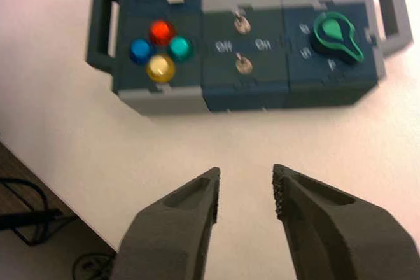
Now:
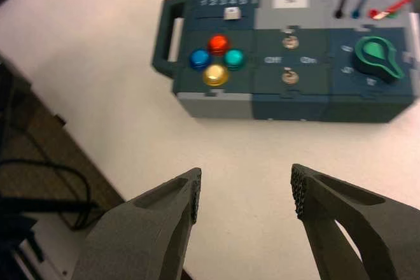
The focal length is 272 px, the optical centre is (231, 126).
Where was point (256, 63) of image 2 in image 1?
[206, 51]
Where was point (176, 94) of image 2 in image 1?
[118, 93]
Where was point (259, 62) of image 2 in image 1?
[209, 50]
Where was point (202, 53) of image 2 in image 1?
[143, 43]
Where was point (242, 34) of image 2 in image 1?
[187, 18]
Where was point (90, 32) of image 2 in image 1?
[16, 24]
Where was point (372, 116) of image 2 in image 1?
[336, 101]
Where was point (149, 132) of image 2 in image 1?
[96, 136]
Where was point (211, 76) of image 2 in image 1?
[156, 70]
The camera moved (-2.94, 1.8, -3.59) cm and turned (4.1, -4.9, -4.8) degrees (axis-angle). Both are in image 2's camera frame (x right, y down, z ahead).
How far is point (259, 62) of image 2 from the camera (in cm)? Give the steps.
In image 1: (209, 50)
Lens distortion: small
With the camera's turn undone = (209, 50) rotated by (-4.1, 4.9, 4.8) degrees = (238, 70)
Disparity in x = 238 - 259 = -21 px
Pixels from centre = 238 - 231 = 7 px
Depth = (focal length * move right - pixels from centre * move ahead) / disparity = (272 * (-2.94) - 7 * (-3.59)) / (-21) = (-799.68 - (-25.13)) / (-21) = -774.55 / (-21) = 36.9 cm
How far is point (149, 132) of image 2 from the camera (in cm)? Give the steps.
In image 1: (96, 136)
Lens distortion: small
With the camera's turn undone = (96, 136) rotated by (-4.1, 4.9, 4.8) degrees = (122, 145)
Disparity in x = 122 - 149 = -27 px
Pixels from centre = 122 - 231 = -109 px
Depth = (focal length * move right - pixels from centre * move ahead) / disparity = (272 * (-2.94) - (-109) * (-3.59)) / (-27) = (-799.68 - 391.31) / (-27) = -1190.99 / (-27) = 44.1 cm
